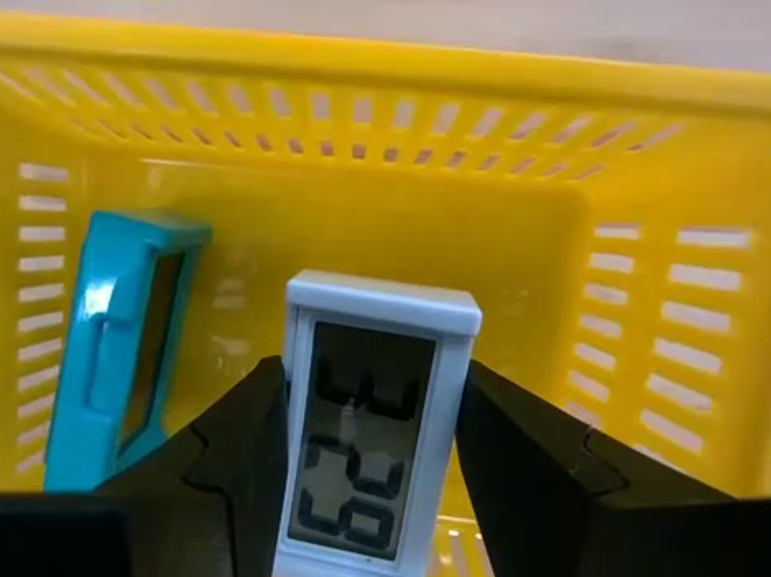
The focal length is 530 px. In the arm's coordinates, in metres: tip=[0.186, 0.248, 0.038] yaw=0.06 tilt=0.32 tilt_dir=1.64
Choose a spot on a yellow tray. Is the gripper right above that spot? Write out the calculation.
Yellow tray: at (286, 115)
Going straight down, the gripper lands at: (370, 393)
Offset right in the image: about -0.016 m
Offset up in the image: about 0.053 m
Image right, in the arm's axes = (cos(yaw), sin(yaw)) = (cos(0.06), sin(0.06)) = (0.998, 0.060)
Image up, in the arm's axes = (-sin(yaw), cos(yaw)) = (-0.060, 0.998)
Move = offset right * image right + offset up * image up = -0.016 * (0.998, 0.060) + 0.053 * (-0.060, 0.998) = (-0.019, 0.052) m
New position = tip + move = (0.186, 0.248) + (-0.019, 0.052) = (0.167, 0.300) m
Distance to move = sqrt((-0.019)^2 + 0.052^2) = 0.055 m
Lined up (within 0.02 m)? 0.055 >= 0.02, so no
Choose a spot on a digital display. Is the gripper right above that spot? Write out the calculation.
Digital display: at (382, 434)
Going straight down, the gripper lands at: (370, 393)
Offset right in the image: about 0.002 m
Offset up in the image: about -0.005 m
Image right, in the arm's axes = (cos(yaw), sin(yaw)) = (cos(0.06), sin(0.06)) = (0.998, 0.060)
Image up, in the arm's axes = (-sin(yaw), cos(yaw)) = (-0.060, 0.998)
Move = offset right * image right + offset up * image up = 0.002 * (0.998, 0.060) + (-0.005) * (-0.060, 0.998) = (0.002, -0.005) m
New position = tip + move = (0.186, 0.248) + (0.002, -0.005) = (0.188, 0.243) m
Distance to move = sqrt(0.002^2 + (-0.005)^2) = 0.005 m
Lined up (within 0.02 m)? 0.005 < 0.02, so yes
